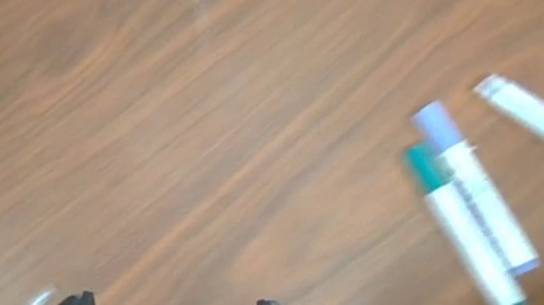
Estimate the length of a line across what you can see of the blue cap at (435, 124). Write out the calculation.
Actual size ≈ 3.1 cm
Edges: (424, 107), (451, 147)
Apparent size = √((451 - 424)² + (147 - 107)²) = 48 px
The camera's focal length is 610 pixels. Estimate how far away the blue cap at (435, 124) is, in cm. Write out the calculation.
Distance from the camera = focal length · actual size / apparent size = 610 · 3.1 / 48 = 39.4 cm
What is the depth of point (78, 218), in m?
0.373
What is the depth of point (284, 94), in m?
0.387
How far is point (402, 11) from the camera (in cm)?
39.6
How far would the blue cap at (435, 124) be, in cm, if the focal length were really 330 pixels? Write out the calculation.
Distance from the camera = focal length · actual size / apparent size = 330 · 3.1 / 48 = 21.3 cm
